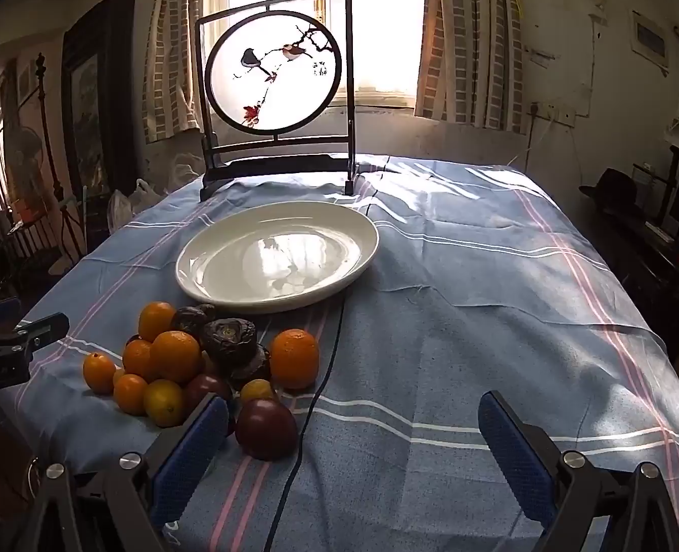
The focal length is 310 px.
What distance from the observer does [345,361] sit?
0.254 meters

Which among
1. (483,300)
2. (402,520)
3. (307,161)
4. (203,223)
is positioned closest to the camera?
(402,520)

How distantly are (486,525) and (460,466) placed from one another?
0.152 feet

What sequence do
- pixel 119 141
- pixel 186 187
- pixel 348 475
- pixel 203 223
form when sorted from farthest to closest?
pixel 119 141, pixel 186 187, pixel 203 223, pixel 348 475

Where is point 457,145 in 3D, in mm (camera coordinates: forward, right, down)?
(1179, 490, -567)

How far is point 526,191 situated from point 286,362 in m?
0.660

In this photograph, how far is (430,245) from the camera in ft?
1.385

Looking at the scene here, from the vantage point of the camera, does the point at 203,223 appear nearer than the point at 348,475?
No

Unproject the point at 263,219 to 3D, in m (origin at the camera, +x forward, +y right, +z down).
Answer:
(0.471, -0.118, -0.089)

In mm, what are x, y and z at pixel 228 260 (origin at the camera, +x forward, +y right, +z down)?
(399, -148, -22)

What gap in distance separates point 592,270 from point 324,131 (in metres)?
1.217

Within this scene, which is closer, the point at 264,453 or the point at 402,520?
the point at 402,520

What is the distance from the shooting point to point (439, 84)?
0.970 m

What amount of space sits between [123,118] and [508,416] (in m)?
1.963

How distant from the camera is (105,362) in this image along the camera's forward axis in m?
0.225

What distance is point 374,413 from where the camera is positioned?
19.8cm

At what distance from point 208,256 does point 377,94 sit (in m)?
1.116

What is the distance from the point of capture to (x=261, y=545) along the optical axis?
12.3 centimetres

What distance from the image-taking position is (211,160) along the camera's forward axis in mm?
679

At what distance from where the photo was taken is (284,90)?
0.588 m

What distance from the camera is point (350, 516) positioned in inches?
5.39

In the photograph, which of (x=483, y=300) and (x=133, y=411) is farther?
(x=483, y=300)

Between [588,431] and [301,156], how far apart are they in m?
0.697
